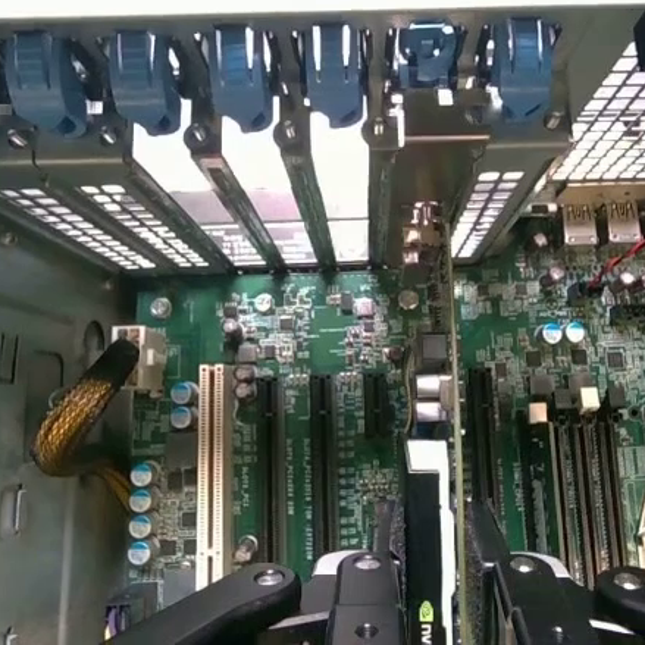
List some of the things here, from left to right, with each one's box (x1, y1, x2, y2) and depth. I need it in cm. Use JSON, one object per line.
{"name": "blue plastic clip", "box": [4, 31, 87, 138], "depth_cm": 11.7}
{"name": "blue plastic clip", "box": [110, 31, 181, 135], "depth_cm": 11.8}
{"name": "white PCI slot", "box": [195, 364, 234, 591], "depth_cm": 20.8}
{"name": "blue plastic clip", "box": [209, 25, 273, 132], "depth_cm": 11.9}
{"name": "black expansion slot", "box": [257, 378, 287, 563], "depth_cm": 22.4}
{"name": "blue plastic clip", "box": [306, 24, 363, 128], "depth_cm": 12.1}
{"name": "black expansion slot", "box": [310, 376, 339, 560], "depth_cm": 22.0}
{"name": "black expansion slot", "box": [363, 372, 395, 439], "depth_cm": 22.4}
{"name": "blue plastic clip", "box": [398, 22, 460, 88], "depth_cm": 12.6}
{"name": "black expansion slot", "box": [466, 367, 501, 511], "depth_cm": 22.4}
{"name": "blue plastic clip", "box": [491, 18, 558, 122], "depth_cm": 12.1}
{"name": "black memory slot", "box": [517, 410, 544, 552], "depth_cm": 22.1}
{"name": "black memory slot", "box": [570, 422, 599, 589], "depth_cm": 22.4}
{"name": "black memory slot", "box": [594, 411, 626, 569], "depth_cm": 22.5}

